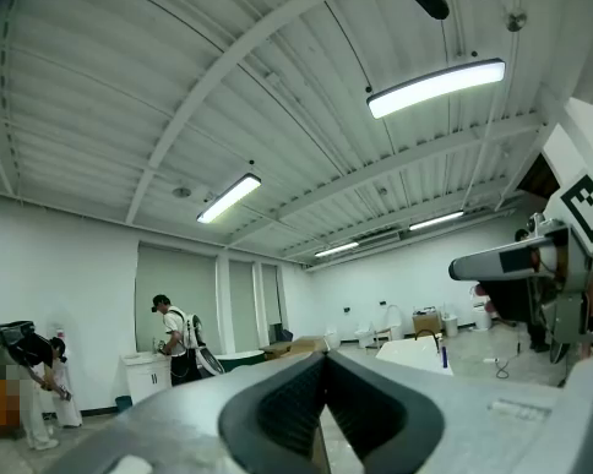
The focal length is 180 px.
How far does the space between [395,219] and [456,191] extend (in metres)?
1.33

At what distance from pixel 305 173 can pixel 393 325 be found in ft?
13.36

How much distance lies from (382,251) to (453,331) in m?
2.59

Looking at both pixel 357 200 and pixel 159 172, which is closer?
pixel 159 172

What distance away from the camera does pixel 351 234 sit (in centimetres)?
391.5

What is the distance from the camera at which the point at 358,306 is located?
4572mm

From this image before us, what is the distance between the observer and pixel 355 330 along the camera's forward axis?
4.47 metres

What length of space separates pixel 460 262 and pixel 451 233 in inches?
195.73

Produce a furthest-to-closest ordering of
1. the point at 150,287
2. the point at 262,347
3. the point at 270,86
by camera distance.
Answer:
1. the point at 262,347
2. the point at 150,287
3. the point at 270,86

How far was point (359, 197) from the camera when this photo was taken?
2.94 metres

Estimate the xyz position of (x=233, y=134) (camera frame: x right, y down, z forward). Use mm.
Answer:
(-617, -994, 1663)

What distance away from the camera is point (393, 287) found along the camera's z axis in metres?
4.18

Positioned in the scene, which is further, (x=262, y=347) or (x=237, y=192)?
(x=262, y=347)

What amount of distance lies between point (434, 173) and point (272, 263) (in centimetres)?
413.5

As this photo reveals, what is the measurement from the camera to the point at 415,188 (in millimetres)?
2717

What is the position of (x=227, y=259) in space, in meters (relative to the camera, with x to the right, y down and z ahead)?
(-1.491, 0.457, 3.876)

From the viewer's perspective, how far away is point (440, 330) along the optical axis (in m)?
3.08

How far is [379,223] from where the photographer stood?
3569 millimetres

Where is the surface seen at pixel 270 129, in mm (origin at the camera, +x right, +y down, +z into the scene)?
(-265, -1033, 1665)

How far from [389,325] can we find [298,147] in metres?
4.41

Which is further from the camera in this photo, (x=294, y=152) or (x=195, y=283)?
(x=195, y=283)

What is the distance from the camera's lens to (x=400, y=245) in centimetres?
420.3

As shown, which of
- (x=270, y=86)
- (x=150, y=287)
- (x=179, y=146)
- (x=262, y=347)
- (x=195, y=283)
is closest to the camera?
(x=270, y=86)
